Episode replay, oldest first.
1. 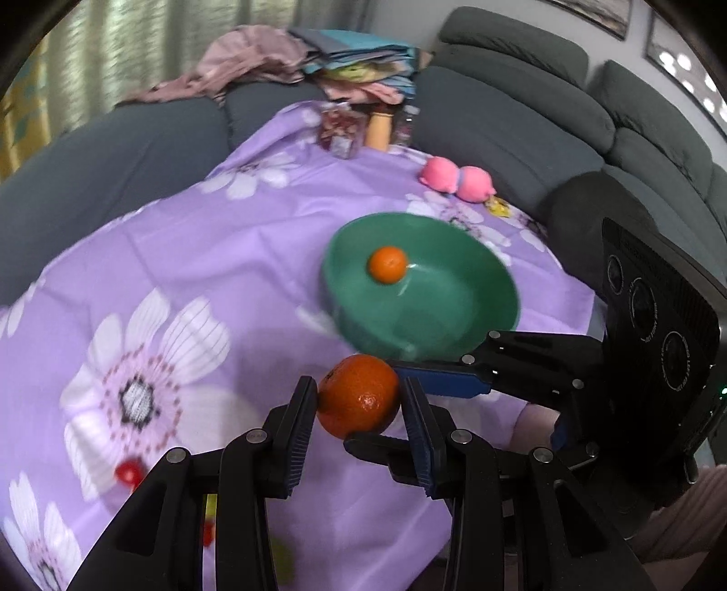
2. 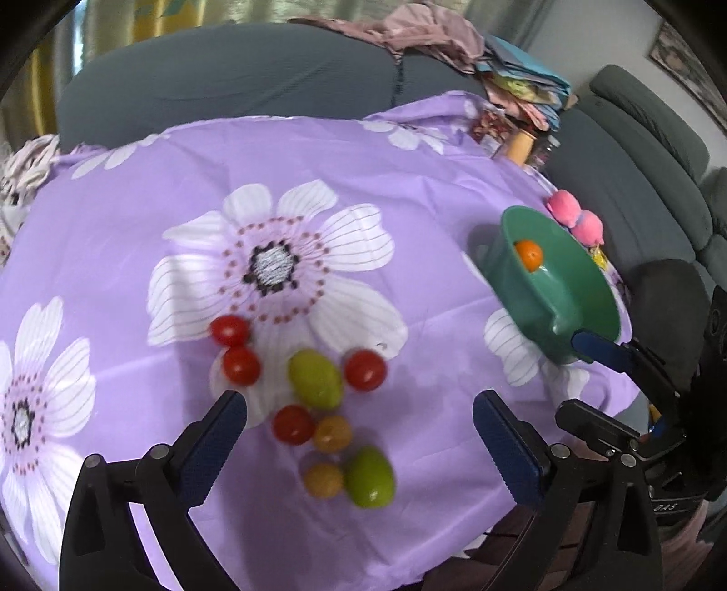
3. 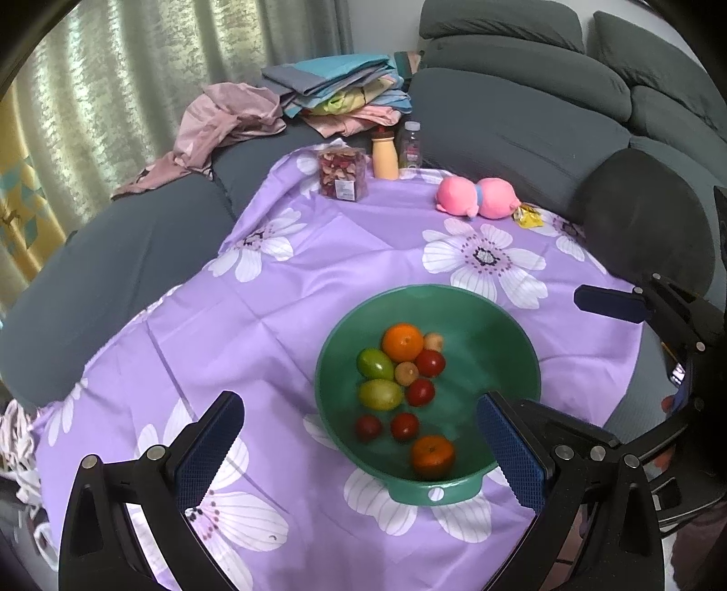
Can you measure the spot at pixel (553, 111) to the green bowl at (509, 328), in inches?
24.6 inches

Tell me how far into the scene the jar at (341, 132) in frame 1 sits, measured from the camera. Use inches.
21.9 inches

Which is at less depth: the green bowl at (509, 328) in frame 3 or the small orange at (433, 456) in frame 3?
the small orange

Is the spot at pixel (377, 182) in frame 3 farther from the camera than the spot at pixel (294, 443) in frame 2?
yes

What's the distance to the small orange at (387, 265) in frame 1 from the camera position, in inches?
12.9 inches

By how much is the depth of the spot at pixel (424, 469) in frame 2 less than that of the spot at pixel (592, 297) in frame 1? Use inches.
12.6 inches

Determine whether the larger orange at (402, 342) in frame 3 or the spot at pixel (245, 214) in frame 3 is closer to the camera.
the larger orange at (402, 342) in frame 3

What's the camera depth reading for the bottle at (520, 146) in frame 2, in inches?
24.2 inches

